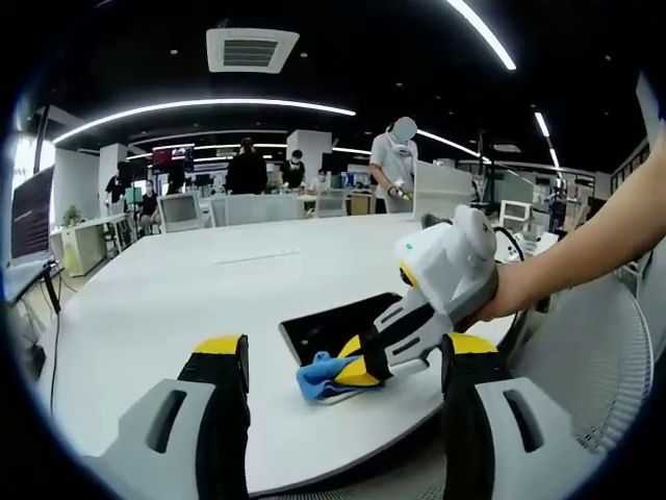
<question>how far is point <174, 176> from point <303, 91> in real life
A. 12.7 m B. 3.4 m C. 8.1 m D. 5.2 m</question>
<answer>B</answer>
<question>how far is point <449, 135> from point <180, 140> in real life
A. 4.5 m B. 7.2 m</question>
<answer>B</answer>
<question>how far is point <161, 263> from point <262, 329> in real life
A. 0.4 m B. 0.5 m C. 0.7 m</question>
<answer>B</answer>
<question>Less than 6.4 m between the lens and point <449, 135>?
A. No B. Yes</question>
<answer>B</answer>
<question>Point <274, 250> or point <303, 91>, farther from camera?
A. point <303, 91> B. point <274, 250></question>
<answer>A</answer>
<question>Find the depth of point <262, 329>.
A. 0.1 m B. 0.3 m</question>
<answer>B</answer>
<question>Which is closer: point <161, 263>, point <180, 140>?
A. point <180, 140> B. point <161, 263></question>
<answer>B</answer>
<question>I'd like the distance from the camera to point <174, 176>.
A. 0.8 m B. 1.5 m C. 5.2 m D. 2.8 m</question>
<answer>B</answer>
